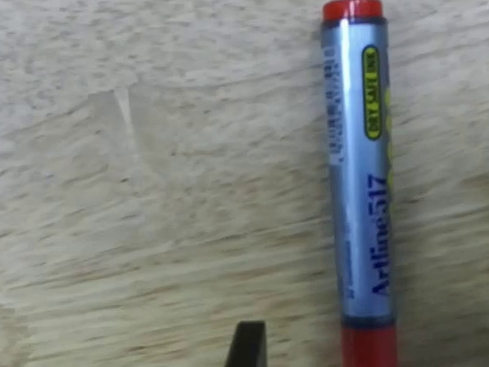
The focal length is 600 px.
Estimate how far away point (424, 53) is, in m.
0.179
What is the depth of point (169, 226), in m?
0.191
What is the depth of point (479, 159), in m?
0.188
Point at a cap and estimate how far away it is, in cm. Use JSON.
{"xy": [368, 343], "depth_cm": 18.3}
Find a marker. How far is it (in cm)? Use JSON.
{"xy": [353, 18], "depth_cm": 15.8}
